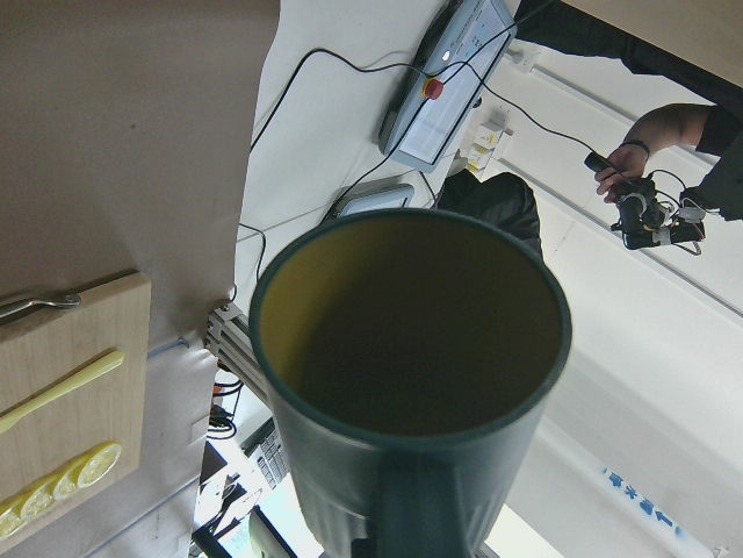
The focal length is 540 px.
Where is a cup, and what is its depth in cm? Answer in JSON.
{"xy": [413, 438], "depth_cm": 10.5}
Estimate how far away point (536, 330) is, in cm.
14.3
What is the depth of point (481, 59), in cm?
91.8
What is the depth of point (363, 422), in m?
0.198
